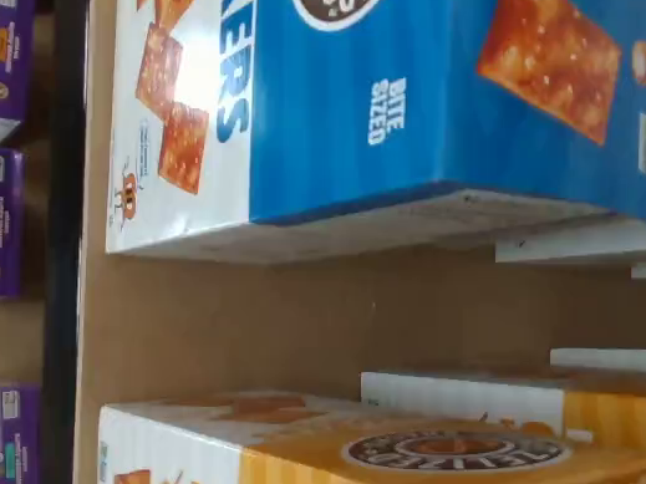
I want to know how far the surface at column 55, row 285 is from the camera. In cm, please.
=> Around 35.2 centimeters
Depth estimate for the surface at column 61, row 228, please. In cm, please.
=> Around 35.0 centimeters
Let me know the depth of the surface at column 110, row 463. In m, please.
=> Around 0.290 meters
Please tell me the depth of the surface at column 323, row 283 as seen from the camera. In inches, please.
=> Around 14.8 inches
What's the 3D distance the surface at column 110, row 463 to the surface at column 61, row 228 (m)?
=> Around 0.115 meters
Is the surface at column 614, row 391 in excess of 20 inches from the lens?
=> No
